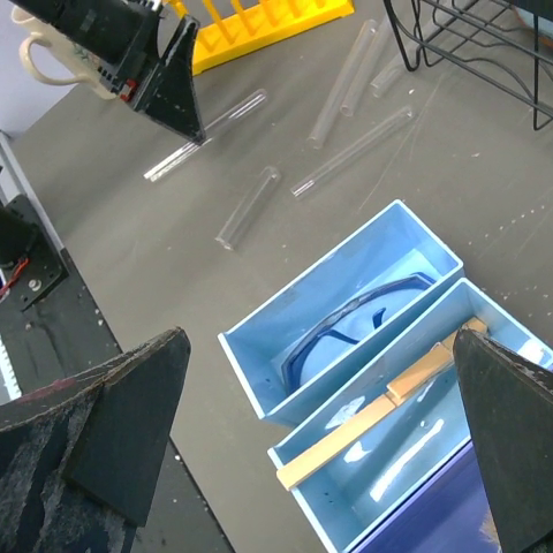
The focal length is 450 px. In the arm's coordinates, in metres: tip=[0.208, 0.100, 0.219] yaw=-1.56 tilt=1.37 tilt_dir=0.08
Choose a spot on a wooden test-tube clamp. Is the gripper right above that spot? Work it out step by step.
Wooden test-tube clamp: pixel (402, 388)
Spot straight below the gripper: (416, 437)
Offset right in the image ≈ 0.000 m
Offset up in the image ≈ 0.023 m
Image right, in the arm's axes = (cos(yaw), sin(yaw)) = (cos(-1.56), sin(-1.56)) = (0.011, -1.000)
Image up, in the arm's axes = (-sin(yaw), cos(yaw)) = (1.000, 0.011)
Move = offset right × image right + offset up × image up = 0.000 × (0.011, -1.000) + 0.023 × (1.000, 0.011) = (0.023, 0.000) m
Goal = tip + move = (0.208, 0.100) + (0.023, 0.000) = (0.231, 0.100) m
Distance to move = √(0.023² + 0.000²) = 0.023 m
Lined up (within 0.02 m)? 0.023 ≥ 0.02, so no
